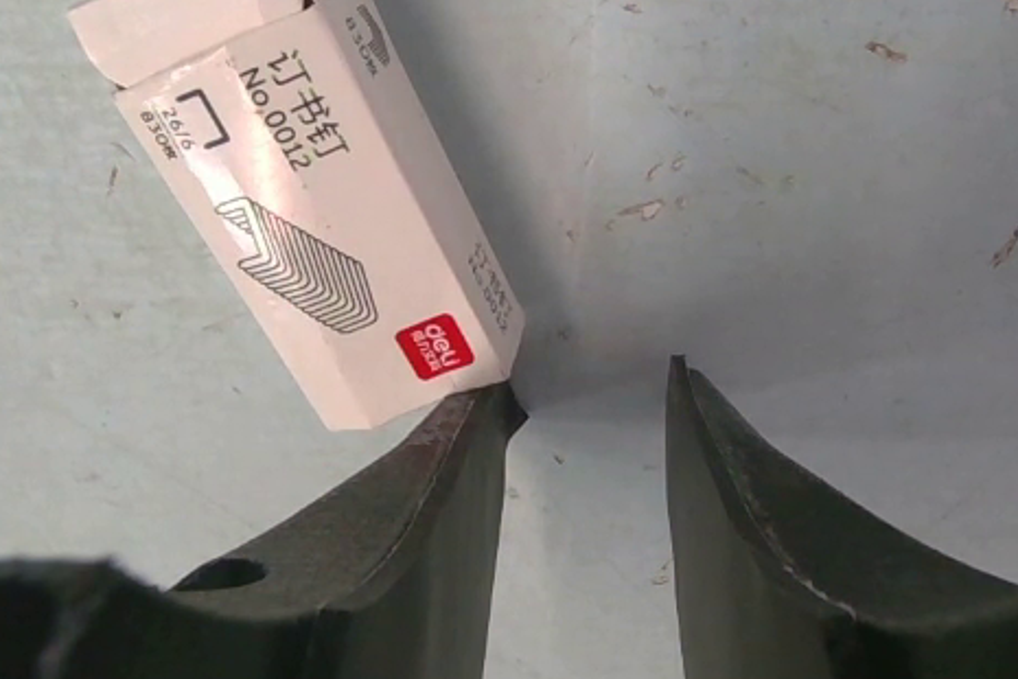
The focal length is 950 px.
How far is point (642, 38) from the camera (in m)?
0.125
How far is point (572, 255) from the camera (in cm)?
14.0
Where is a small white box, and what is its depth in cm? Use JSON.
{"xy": [265, 99], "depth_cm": 10.8}
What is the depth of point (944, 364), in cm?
15.1
